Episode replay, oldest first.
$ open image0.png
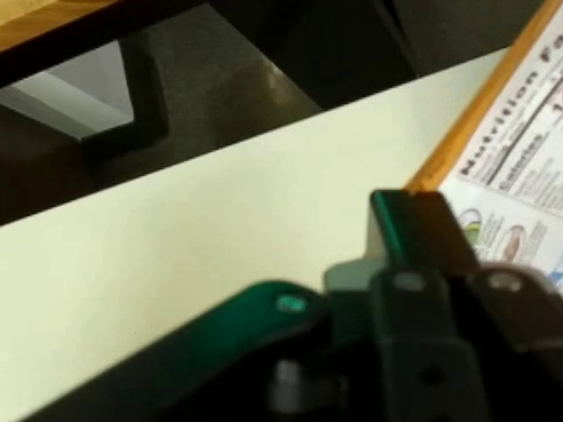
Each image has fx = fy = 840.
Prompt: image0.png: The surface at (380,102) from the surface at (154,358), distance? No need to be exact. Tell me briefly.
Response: Somewhere around 315 mm.

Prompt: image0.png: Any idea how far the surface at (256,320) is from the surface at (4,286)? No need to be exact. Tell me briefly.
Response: They're about 377 mm apart.

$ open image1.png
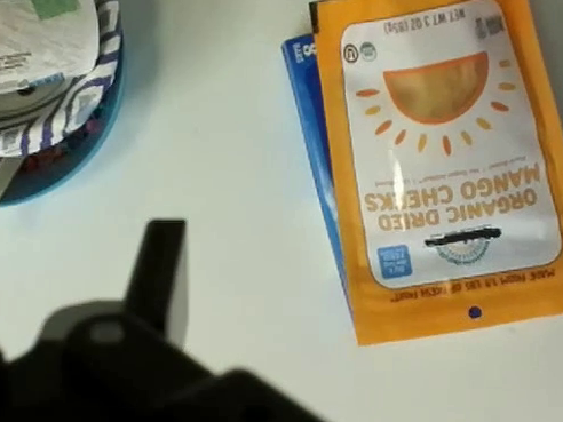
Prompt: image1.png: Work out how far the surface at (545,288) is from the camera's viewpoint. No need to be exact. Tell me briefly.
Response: That's 509 mm.

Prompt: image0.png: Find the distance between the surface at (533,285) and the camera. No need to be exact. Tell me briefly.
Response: Close to 130 mm.

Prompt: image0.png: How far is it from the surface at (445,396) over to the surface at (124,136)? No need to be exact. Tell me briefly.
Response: Just about 1220 mm.

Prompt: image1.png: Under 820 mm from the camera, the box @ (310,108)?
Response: yes

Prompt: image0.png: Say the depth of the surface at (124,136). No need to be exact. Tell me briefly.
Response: The camera is 1279 mm from the surface at (124,136).

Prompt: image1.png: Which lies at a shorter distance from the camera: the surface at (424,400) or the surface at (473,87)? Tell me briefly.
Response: That's the surface at (473,87).

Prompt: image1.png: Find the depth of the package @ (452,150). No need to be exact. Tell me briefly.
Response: Its depth is about 491 mm.

